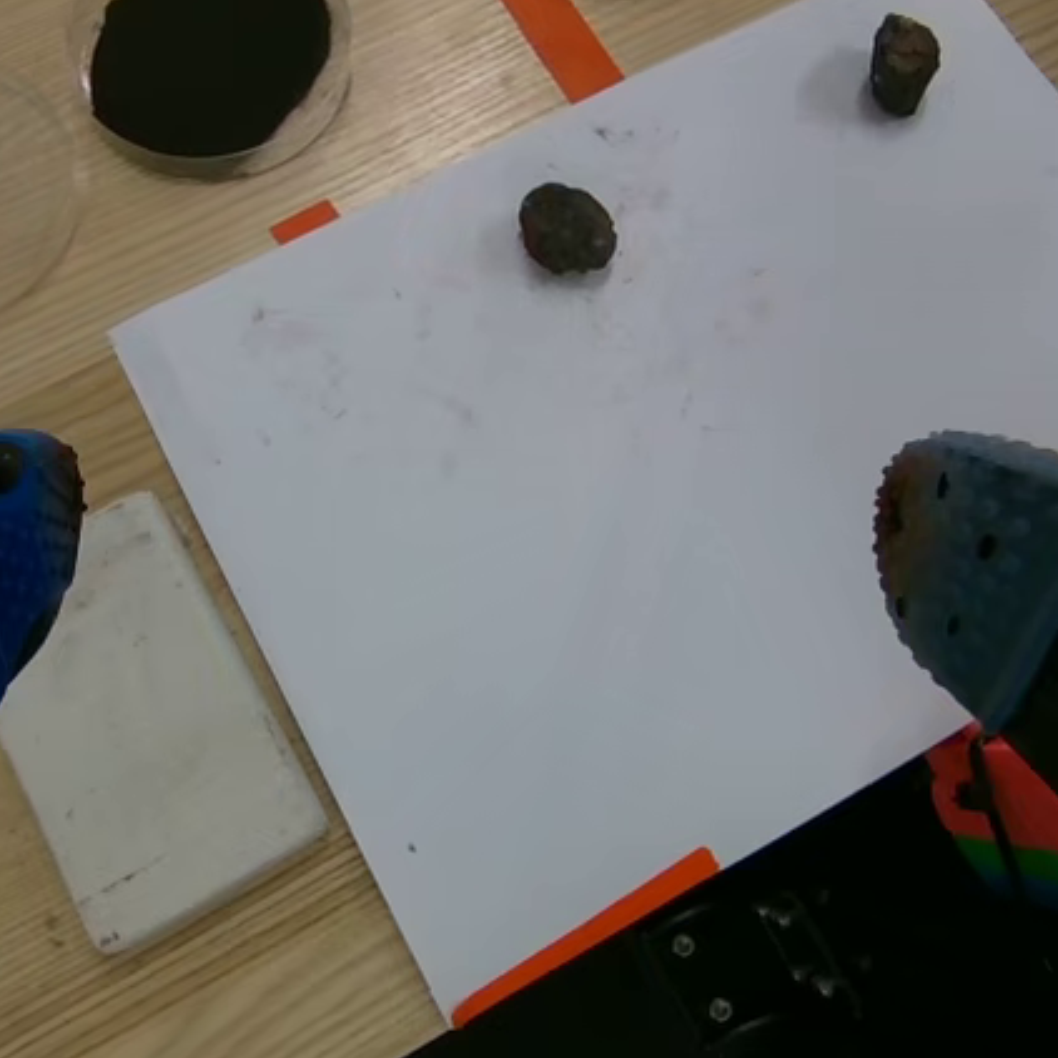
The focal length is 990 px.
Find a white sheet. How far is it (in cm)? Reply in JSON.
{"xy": [592, 522], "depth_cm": 26.8}
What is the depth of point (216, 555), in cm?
26.7
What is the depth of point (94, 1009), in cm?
23.7
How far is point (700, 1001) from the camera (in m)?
0.230
